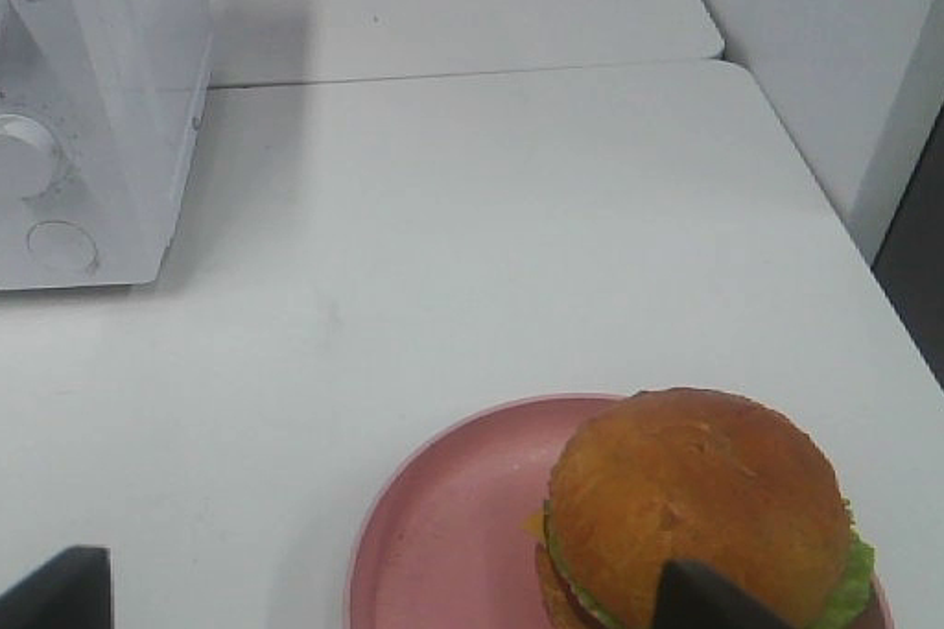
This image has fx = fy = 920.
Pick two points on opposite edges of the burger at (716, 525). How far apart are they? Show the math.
Physical size: about 11.4 cm
Endpoints: (541, 578), (839, 488)
Size in pixels = sqrt((839 - 541)^2 + (578 - 488)^2) = 311 px
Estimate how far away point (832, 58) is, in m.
0.564
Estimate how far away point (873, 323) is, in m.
0.495
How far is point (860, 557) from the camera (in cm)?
34.5
